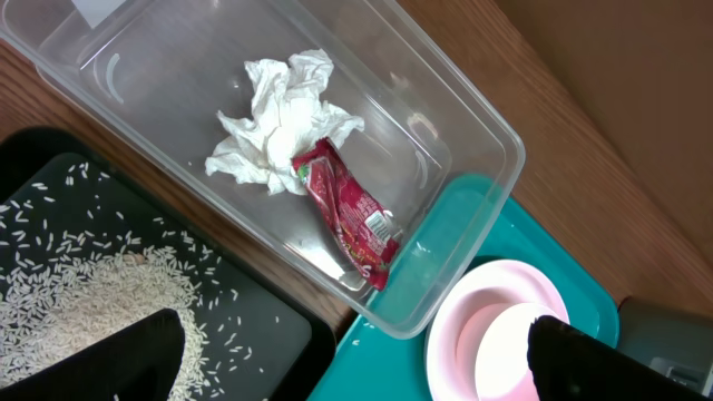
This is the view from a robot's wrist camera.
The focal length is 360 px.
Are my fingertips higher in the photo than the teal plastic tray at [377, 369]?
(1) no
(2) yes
2

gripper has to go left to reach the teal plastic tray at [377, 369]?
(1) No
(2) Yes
1

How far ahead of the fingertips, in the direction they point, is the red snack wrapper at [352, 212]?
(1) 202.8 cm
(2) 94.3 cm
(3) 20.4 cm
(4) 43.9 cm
3

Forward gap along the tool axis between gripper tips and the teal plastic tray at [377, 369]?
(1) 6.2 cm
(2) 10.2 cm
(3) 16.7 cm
3

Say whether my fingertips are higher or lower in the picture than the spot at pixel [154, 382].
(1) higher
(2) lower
1

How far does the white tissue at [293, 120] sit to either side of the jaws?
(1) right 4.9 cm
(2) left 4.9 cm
2

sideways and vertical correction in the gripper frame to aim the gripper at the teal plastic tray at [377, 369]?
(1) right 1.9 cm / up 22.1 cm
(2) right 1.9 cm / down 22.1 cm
2

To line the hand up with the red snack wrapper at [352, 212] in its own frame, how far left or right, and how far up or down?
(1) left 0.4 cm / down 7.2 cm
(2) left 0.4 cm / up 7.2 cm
1

